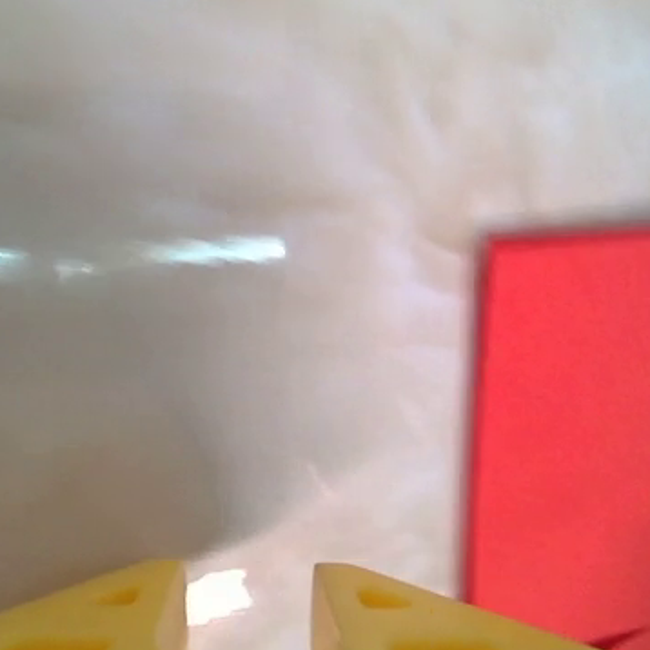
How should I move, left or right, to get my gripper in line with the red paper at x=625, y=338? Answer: right
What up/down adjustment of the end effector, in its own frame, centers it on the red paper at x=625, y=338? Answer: up by 8 mm
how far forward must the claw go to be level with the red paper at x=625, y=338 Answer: approx. 60 mm
